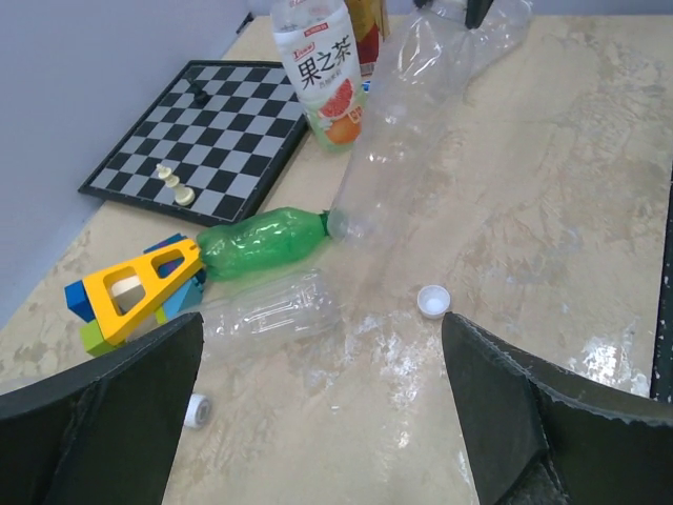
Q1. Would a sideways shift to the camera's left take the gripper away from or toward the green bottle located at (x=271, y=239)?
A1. toward

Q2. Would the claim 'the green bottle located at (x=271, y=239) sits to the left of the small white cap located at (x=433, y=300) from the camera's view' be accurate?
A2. yes

